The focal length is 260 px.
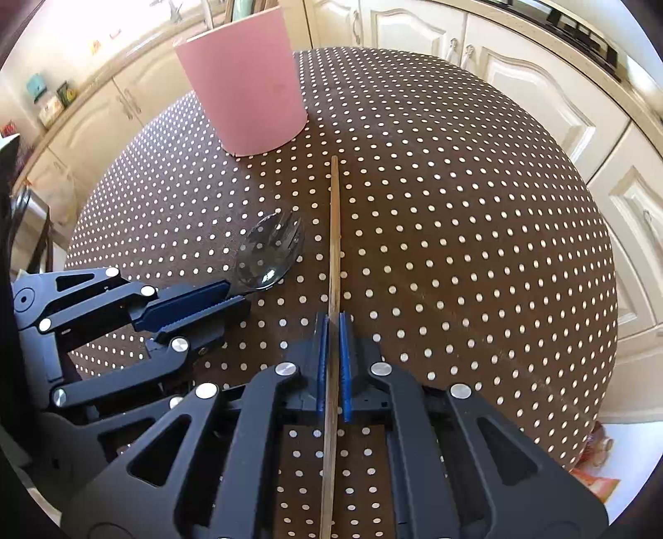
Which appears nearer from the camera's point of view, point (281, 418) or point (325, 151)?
point (281, 418)

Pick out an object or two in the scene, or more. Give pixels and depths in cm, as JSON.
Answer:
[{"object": "pink holder", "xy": [245, 83], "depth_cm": 13.7}, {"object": "long wooden chopstick", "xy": [335, 224], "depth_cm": 14.9}, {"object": "spork", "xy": [272, 249], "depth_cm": 15.3}]

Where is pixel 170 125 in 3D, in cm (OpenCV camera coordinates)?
(-20.7, -16.9, 24.8)

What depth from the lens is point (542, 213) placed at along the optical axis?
0.474 feet

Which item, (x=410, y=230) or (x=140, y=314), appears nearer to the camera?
(x=140, y=314)

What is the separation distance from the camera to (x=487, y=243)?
14.0cm

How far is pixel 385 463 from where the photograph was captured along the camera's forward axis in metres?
0.097

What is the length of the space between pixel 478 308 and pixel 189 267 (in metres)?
0.184

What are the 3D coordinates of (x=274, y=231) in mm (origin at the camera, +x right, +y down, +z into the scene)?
(-36, -16, 158)

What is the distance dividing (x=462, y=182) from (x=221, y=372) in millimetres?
199

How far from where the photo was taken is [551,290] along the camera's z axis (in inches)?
4.75

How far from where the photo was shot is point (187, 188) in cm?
18.8

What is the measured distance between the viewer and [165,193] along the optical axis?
0.630 feet

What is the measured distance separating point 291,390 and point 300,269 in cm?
8.2

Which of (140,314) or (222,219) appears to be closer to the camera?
(140,314)

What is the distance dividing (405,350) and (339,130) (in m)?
0.172

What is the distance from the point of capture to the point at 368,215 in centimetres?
15.6

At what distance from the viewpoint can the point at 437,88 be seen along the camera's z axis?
0.706 feet
